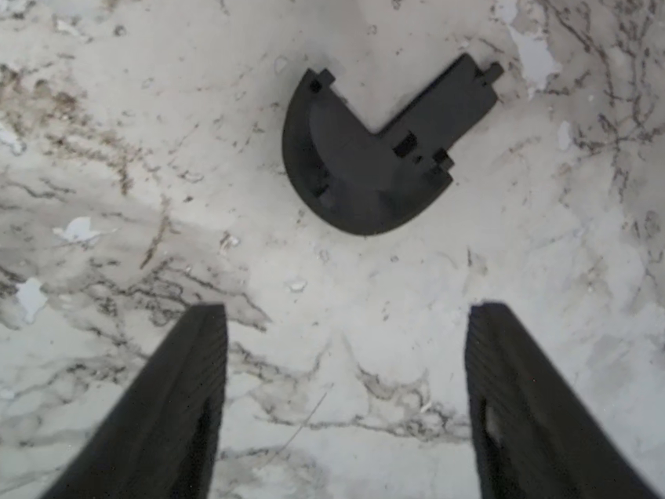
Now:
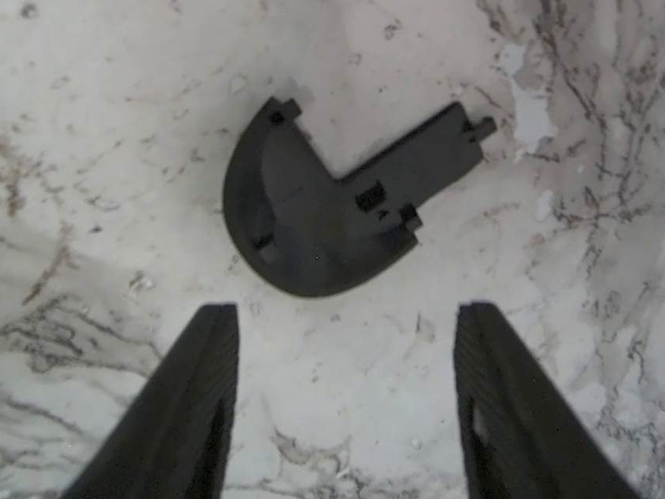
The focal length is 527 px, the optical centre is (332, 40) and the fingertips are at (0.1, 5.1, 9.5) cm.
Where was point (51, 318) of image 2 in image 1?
[163, 278]
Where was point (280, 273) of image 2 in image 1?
[342, 220]
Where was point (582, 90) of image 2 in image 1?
[576, 27]
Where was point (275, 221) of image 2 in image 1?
[329, 175]
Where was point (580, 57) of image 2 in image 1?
out of view
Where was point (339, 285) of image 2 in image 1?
[392, 226]
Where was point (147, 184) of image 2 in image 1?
[222, 157]
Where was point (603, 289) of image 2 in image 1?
[639, 209]
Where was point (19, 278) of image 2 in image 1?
[135, 246]
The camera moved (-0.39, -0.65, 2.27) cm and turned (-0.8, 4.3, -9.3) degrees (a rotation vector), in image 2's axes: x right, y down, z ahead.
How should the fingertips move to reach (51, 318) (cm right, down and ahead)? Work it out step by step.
Match in image 1: (163, 278)
Lens distortion: small
Without the rotation = (163, 278) rotated by (0.8, -4.3, 9.3) degrees = (82, 242)
Disparity in y = 242 - 318 = -76 px
Pixels from centre = 242 - 40 = 202 px
Depth = (focal length * move down - pixels from centre * move ahead) / disparity = (527 * (-0.65) - 202 * 2.27) / (-76) = (-342.55 - 458.54) / (-76) = -801.09 / (-76) = 10.5 cm
Right of the camera ~ -5.6 cm
Down from the camera ~ 5.2 cm
Offset = (right, down, depth) - fingertips = (-5.6, 5.2, 10.5) - (0.1, 5.1, 9.5) = (-5.7, 0.1, 1.0) cm
Between the fingers? no
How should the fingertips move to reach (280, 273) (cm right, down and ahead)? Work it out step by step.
Match in image 1: (342, 220)
Lens distortion: small
Without the rotation = (342, 220) rotated by (0.8, -4.3, 9.3) degrees = (274, 209)
Disparity in y = 209 - 273 = -64 px
Pixels from centre = 209 - 40 = 169 px
Depth = (focal length * move down - pixels from centre * move ahead) / disparity = (527 * (-0.65) - 169 * 2.27) / (-64) = (-342.55 - 383.63) / (-64) = -726.18 / (-64) = 11.3 cm
Right of the camera ~ -1.1 cm
Down from the camera ~ 4.7 cm
Offset = (right, down, depth) - fingertips = (-1.1, 4.7, 11.3) - (0.1, 5.1, 9.5) = (-1.2, -0.4, 1.8) cm
Between the fingers? no
